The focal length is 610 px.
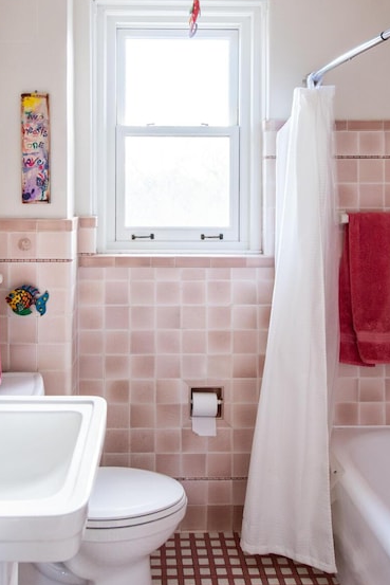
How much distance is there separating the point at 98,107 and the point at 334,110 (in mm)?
978

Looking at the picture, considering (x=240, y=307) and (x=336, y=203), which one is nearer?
(x=336, y=203)

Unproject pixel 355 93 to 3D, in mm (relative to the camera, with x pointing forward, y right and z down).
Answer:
(2469, 661, -817)

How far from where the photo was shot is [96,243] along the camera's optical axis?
8.44ft

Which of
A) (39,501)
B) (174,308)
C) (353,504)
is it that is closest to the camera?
(39,501)

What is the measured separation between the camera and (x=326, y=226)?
7.10ft

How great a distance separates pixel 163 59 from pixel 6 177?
0.88 metres

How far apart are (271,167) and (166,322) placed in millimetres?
772

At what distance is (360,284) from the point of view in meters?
2.46

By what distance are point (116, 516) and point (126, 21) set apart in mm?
1913

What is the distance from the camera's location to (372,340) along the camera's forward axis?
247cm

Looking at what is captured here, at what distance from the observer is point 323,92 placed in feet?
6.85

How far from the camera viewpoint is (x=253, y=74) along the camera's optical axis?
2.55 meters

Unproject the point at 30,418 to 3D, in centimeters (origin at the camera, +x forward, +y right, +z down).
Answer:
(172, -46, 34)

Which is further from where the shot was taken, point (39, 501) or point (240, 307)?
point (240, 307)

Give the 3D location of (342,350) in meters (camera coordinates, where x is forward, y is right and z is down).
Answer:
(2.53, 0.59, 0.22)

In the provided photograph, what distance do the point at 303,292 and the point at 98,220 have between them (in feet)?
3.04

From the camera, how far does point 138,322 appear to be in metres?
2.54

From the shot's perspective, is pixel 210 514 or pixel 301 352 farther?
pixel 210 514

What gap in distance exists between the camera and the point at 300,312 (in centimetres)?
225

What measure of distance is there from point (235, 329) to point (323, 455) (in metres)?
0.58

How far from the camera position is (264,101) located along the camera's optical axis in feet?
8.22

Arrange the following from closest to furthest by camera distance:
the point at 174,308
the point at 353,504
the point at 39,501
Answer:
the point at 39,501 → the point at 353,504 → the point at 174,308
